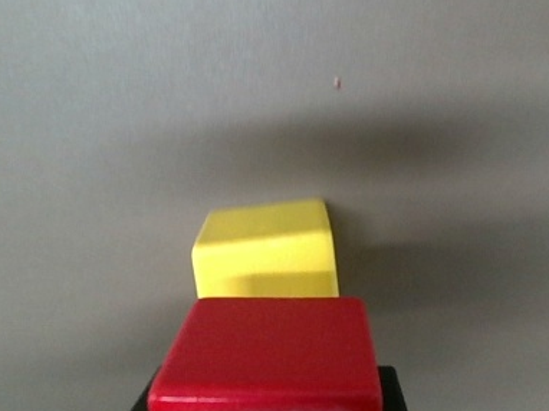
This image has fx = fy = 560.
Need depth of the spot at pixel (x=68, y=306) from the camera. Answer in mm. 254 millimeters, roughly.
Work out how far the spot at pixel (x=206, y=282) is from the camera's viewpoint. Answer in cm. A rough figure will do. It's 20 centimeters away.
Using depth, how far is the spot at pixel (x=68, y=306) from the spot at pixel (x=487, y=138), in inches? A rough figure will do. I get 8 inches.
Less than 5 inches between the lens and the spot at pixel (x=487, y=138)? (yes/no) No
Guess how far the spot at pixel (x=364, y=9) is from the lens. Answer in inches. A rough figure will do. About 9 inches.
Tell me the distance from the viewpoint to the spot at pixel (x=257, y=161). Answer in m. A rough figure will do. About 0.24 meters.
